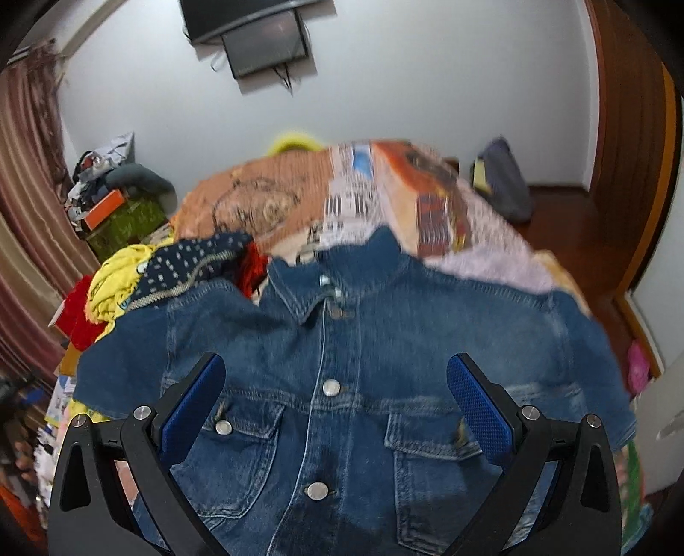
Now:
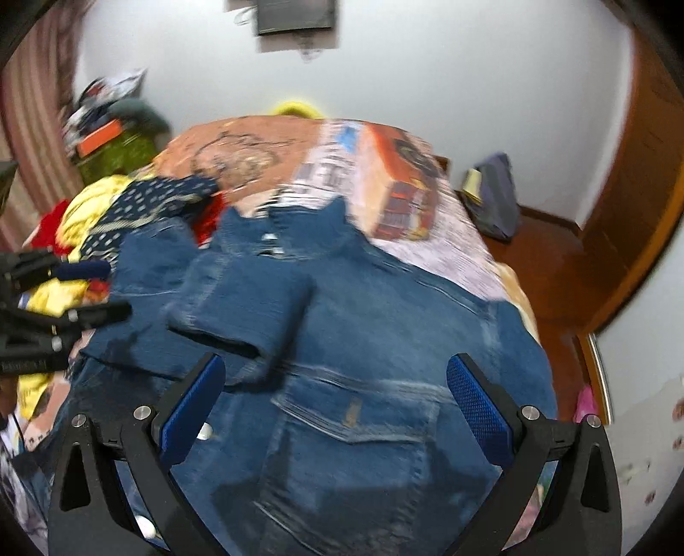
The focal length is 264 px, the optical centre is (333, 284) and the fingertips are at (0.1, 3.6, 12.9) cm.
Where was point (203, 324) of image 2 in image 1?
[276, 383]
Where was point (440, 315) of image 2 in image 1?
[510, 319]
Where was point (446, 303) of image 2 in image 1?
[511, 306]
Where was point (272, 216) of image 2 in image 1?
[323, 259]
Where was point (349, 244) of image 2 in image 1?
[410, 271]
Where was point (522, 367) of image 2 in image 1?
[588, 344]
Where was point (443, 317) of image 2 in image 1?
[513, 320]
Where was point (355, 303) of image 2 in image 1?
[429, 327]
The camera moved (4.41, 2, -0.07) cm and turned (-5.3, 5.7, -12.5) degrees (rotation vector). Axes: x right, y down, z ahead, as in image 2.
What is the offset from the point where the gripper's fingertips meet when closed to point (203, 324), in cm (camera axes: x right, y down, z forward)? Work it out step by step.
Same point in image 1: (276, 383)
Lens distortion: too large to triangulate
Depth: about 20.5 cm
Right of the camera: about -11.1 cm
Down from the camera: about 3.5 cm
Offset = (right, down, depth) - fingertips = (-11.1, 3.5, 20.5) - (0.1, 3.6, 12.9) = (-11.2, -0.1, 7.6) cm
Between the fingers? no
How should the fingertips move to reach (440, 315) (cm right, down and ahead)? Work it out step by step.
Same point in image 1: (510, 319)
Lens distortion: too large to triangulate
Depth: about 26.0 cm
Right of the camera: about 11.3 cm
Down from the camera: about 3.3 cm
Offset = (right, down, depth) - fingertips = (11.3, 3.3, 26.0) - (0.1, 3.6, 12.9) = (11.2, -0.3, 13.1) cm
Between the fingers? no
